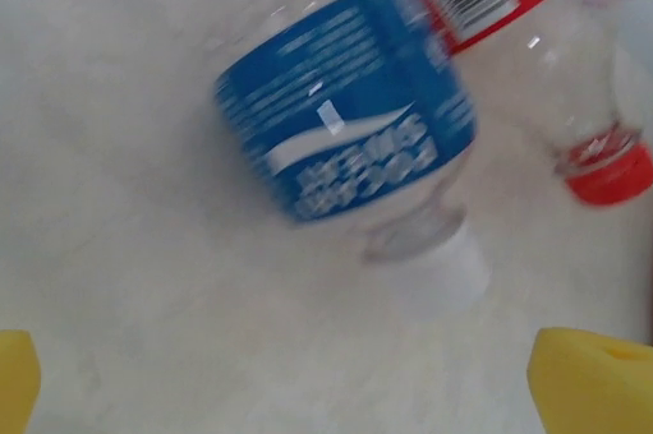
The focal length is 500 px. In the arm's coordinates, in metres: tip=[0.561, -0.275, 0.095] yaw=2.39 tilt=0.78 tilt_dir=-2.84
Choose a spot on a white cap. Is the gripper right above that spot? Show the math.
White cap: pixel (432, 284)
Spot straight below the gripper: (185, 325)
Offset right in the image ≈ 0.053 m
Offset up in the image ≈ 0.012 m
Image right, in the arm's axes = (cos(yaw), sin(yaw)) = (cos(2.39), sin(2.39)) = (-0.731, 0.683)
Image up, in the arm's axes = (-sin(yaw), cos(yaw)) = (-0.683, -0.731)
Move = offset right · image right + offset up · image up = 0.053 · (-0.731, 0.683) + 0.012 · (-0.683, -0.731) = (-0.047, 0.027) m
Target = tip + move = (0.561, -0.275) + (-0.047, 0.027) = (0.514, -0.248) m
Length of the move = √((-0.047)² + 0.027²) = 0.054 m
Lined up (within 0.02 m)? 0.054 ≥ 0.02, so no
